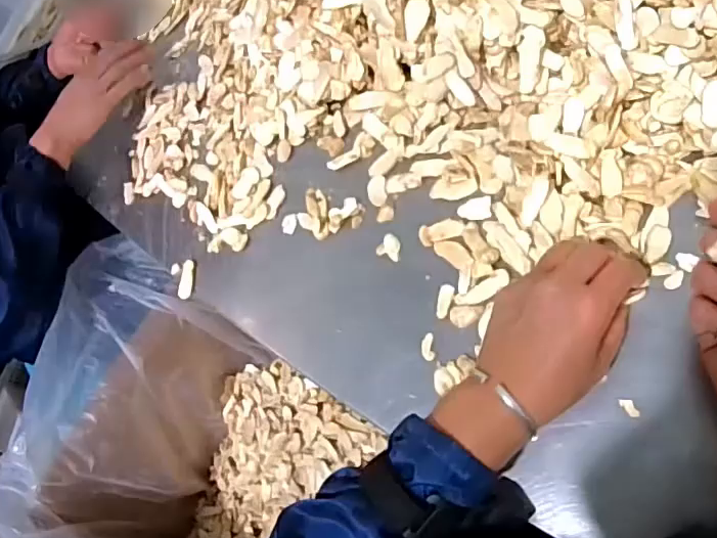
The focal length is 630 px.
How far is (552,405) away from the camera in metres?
0.355

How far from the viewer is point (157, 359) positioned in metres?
0.825

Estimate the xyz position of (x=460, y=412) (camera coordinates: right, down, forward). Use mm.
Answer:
(60, 86, 367)

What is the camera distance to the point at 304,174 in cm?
59.1

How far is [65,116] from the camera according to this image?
27.52 inches

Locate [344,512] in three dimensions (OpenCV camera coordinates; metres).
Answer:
(-0.013, 0.147, 0.363)

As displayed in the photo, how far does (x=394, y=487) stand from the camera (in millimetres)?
362

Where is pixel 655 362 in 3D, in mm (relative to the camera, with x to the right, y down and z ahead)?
(206, 66, 400)

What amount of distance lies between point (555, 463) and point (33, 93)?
90.2cm

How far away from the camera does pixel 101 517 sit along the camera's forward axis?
2.654 feet

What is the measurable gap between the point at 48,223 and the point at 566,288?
2.054 ft

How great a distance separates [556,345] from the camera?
348 mm

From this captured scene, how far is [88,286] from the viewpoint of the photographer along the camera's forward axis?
0.845m

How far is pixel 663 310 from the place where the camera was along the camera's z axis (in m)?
0.405
